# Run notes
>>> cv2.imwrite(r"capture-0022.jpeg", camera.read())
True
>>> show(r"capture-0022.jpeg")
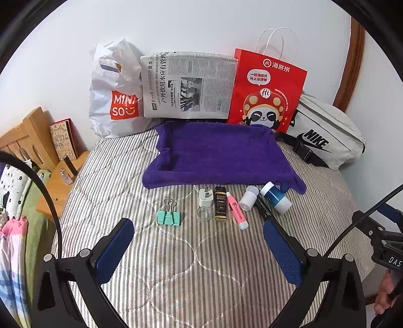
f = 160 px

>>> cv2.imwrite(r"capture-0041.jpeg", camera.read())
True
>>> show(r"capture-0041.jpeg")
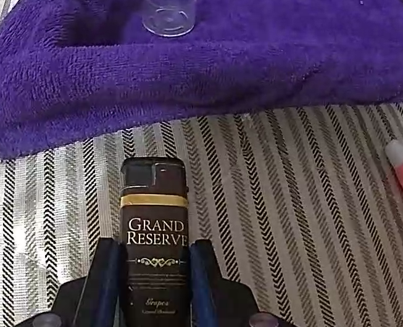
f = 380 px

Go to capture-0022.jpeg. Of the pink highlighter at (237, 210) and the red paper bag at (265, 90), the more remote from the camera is the red paper bag.
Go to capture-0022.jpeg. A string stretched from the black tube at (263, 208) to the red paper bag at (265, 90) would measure 0.34 m.
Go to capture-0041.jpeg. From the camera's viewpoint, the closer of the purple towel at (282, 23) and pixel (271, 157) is pixel (271, 157).
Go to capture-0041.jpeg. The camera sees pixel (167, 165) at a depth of 0.13 m.
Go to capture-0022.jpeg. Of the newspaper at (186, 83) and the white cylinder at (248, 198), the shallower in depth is the white cylinder.
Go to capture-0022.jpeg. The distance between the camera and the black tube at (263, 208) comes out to 0.30 m.
